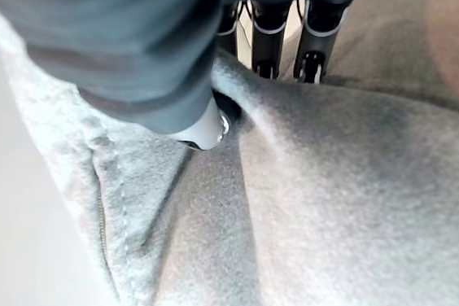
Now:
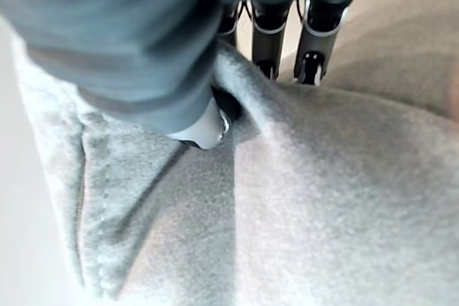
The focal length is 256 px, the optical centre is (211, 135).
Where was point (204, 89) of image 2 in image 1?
on the gripper
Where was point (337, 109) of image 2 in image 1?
moved
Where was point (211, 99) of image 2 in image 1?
on the gripper
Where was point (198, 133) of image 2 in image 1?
moved
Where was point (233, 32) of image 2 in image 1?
on the gripper
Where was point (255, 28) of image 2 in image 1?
on the gripper
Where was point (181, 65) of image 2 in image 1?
on the gripper
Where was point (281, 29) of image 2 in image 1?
on the gripper
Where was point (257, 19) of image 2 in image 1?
on the gripper
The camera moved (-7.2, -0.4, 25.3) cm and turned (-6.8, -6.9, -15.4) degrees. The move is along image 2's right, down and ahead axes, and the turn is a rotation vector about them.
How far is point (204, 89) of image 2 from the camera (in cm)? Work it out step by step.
Match in image 1: it moves with the camera, so can't triangulate
Depth by eye ≈ 8.3 cm
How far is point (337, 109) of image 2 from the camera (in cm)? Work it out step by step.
Match in image 1: it moved, so can't triangulate
Depth by eye ≈ 11.6 cm
